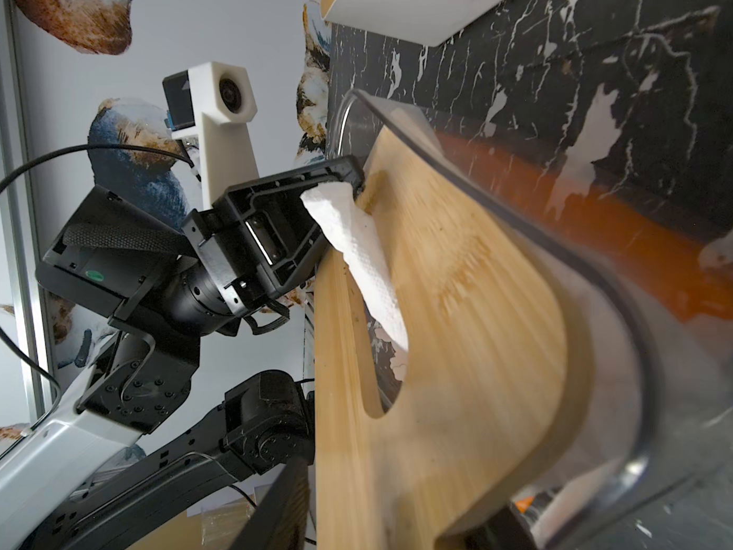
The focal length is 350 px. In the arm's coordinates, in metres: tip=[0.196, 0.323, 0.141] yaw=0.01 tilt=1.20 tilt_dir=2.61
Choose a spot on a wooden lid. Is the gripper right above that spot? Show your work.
Wooden lid: pixel (466, 309)
Spot straight below the gripper: (662, 411)
Error right in the image ~ 0.016 m (measured in the arm's xy plane; from this camera angle, the point appears left of the landing spot)
Error up in the image ~ 0.042 m
Image right, in the arm's axes = (cos(yaw), sin(yaw)) = (cos(0.01), sin(0.01)) = (1.000, 0.010)
Image up, in the arm's axes = (-sin(yaw), cos(yaw)) = (-0.010, 1.000)
Move = error right * image right + error up * image up = 0.016 * (1.000, 0.010) + 0.042 * (-0.010, 1.000) = (0.016, 0.042) m
New position = tip + move = (0.196, 0.323) + (0.016, 0.042) = (0.212, 0.365) m
Distance to move = sqrt(0.016**2 + 0.042**2) = 0.045 m
Lined up (within 0.02 m)? 0.045 >= 0.02, so no
